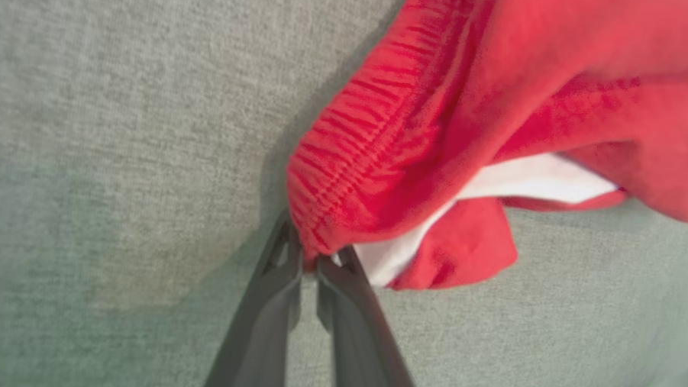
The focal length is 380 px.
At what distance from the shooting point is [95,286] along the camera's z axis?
74mm

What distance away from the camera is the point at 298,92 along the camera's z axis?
0.321 feet

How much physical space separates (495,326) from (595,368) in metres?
0.121

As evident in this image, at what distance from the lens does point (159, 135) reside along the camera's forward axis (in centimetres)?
7.8

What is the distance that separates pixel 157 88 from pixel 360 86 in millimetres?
55

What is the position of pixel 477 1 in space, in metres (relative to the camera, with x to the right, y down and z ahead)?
(0.042, -0.061, 0.123)

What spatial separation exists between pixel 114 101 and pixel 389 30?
0.080 meters

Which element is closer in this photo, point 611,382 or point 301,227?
point 301,227

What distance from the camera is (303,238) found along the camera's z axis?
0.096 m

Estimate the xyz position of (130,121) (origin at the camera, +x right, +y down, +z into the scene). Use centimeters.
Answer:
(-4.6, -1.6, 7.5)

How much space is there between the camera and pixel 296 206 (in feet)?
0.324

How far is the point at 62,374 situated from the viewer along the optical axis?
0.072 metres

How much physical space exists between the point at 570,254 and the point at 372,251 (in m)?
0.124

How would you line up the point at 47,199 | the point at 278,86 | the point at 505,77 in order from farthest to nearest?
the point at 505,77, the point at 278,86, the point at 47,199

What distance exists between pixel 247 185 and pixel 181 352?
1.76 inches

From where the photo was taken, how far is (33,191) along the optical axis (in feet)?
0.214

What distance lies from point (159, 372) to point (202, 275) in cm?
2.6

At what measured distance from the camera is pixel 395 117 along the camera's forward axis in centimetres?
11.2

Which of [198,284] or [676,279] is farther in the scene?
[676,279]

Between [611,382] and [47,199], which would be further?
[611,382]

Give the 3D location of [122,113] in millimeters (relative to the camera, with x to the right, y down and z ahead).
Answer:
(-47, -17, 74)

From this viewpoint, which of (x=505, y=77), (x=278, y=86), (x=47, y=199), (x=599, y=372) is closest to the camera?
(x=47, y=199)

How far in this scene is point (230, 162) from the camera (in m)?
0.088
